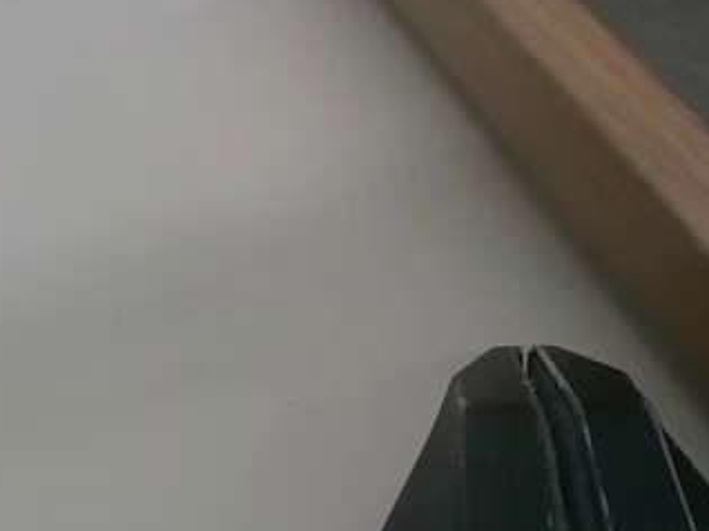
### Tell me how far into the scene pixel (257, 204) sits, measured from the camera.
That's 124 mm.

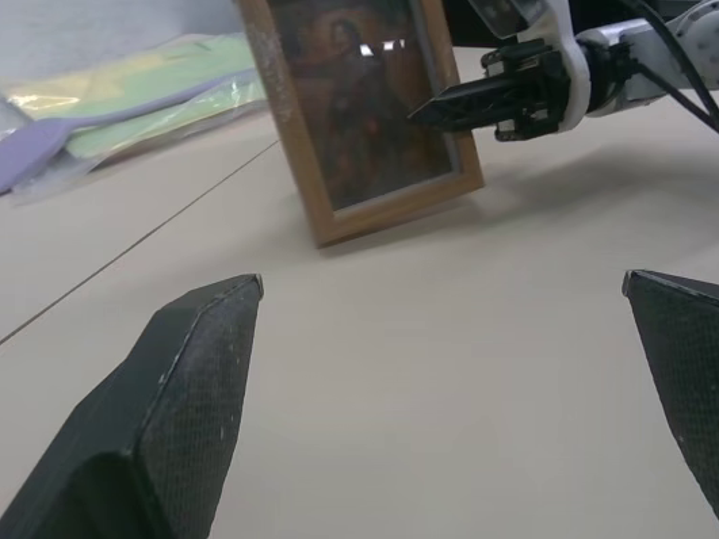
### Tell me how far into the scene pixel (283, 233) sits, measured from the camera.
That's 366 mm.

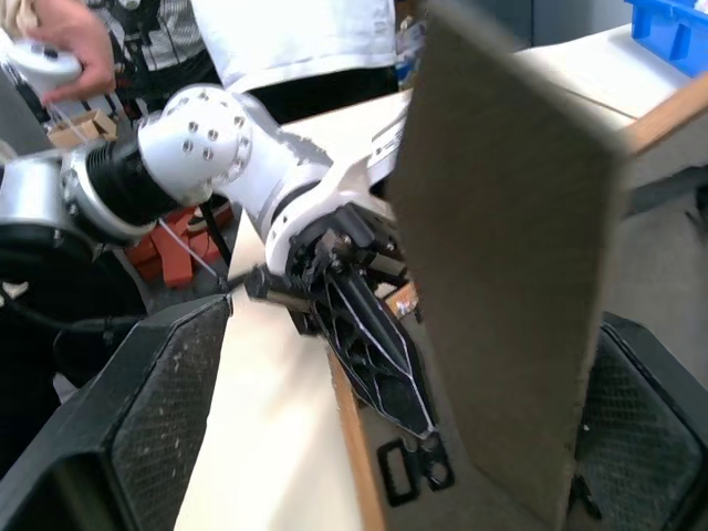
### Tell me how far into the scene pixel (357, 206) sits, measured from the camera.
That's 198 mm.

